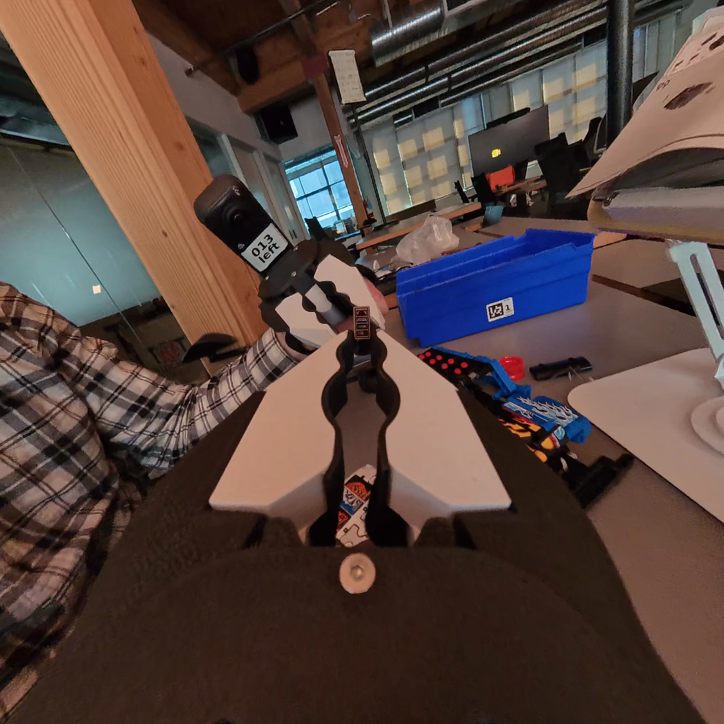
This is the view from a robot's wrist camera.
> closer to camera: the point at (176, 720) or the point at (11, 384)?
The point at (176, 720)
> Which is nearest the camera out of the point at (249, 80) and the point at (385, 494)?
The point at (385, 494)
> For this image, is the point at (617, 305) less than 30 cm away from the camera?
No
